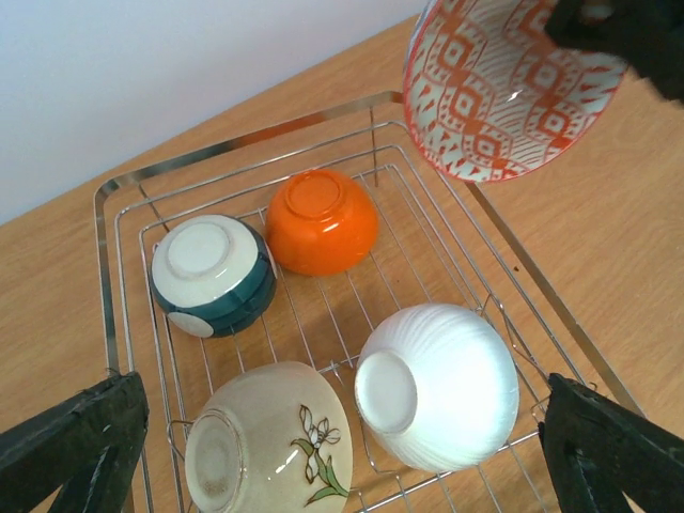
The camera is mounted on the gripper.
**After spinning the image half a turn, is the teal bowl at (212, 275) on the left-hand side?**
No.

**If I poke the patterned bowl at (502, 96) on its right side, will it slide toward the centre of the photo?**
Yes.

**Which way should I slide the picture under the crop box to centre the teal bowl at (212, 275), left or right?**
Right.

